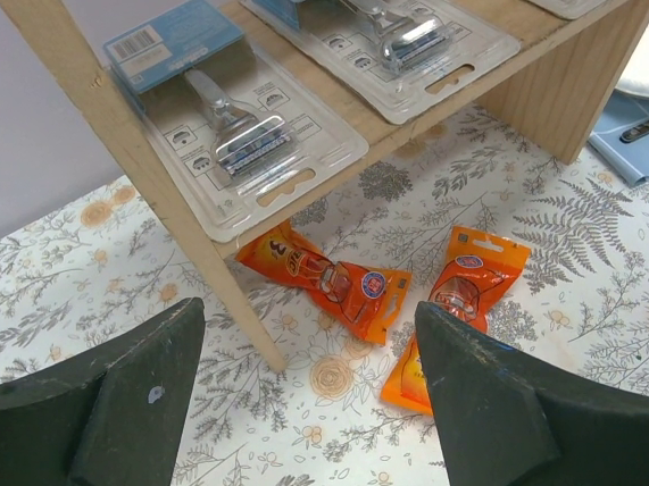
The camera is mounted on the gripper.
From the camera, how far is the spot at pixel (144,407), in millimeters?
About 97 mm
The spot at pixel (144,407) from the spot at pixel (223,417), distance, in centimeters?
About 32.3 cm
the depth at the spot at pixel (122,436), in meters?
About 0.086 m
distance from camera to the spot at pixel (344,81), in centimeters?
About 28.3 cm
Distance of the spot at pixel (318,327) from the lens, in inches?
About 16.9 in
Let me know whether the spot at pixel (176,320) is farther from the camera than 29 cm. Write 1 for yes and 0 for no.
0
